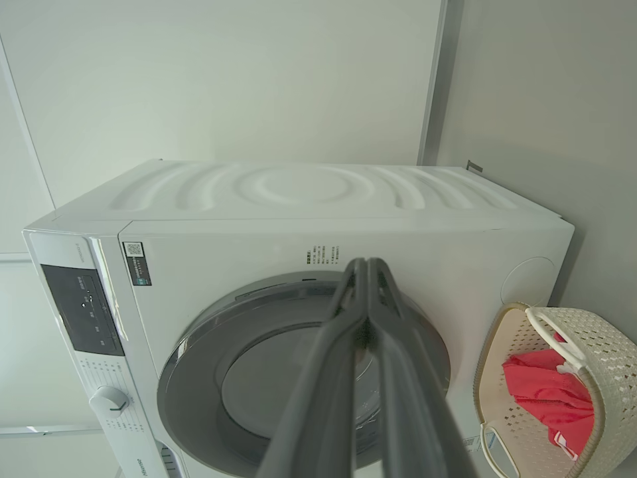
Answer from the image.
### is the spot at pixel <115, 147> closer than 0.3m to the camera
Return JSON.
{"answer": false}

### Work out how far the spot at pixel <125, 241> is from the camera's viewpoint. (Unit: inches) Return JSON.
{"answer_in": 14.3}

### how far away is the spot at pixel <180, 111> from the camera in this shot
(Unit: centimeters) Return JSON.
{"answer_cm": 80.6}

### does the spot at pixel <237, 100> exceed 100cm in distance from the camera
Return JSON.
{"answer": false}

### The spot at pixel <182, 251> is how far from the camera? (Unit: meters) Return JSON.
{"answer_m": 0.375}

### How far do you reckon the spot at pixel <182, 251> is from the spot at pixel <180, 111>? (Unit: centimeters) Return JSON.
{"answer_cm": 56.5}

